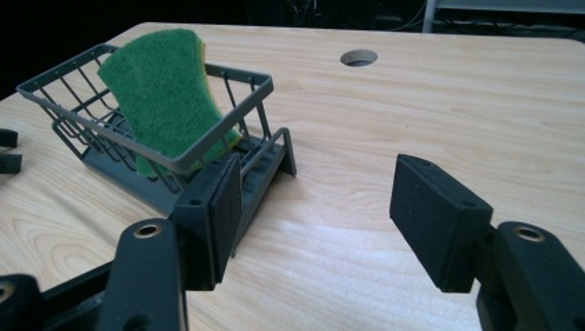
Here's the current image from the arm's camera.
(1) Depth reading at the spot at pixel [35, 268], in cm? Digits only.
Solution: 25.4
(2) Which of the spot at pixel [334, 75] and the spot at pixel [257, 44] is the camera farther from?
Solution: spot at pixel [257, 44]
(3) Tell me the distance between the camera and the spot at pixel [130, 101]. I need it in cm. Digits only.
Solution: 21.1
